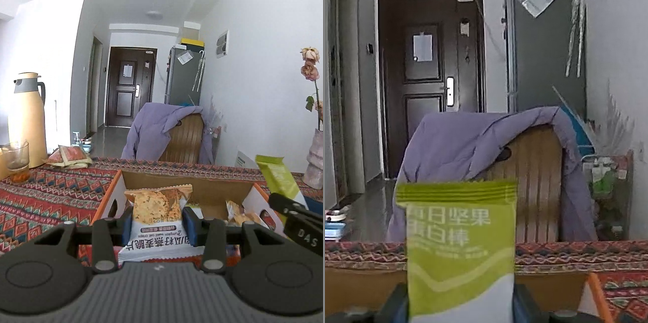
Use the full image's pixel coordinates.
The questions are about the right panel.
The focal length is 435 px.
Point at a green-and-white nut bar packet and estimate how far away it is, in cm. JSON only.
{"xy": [460, 266], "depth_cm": 12.3}
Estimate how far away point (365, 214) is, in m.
3.541
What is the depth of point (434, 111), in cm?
475.8
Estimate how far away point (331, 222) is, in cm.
287.8
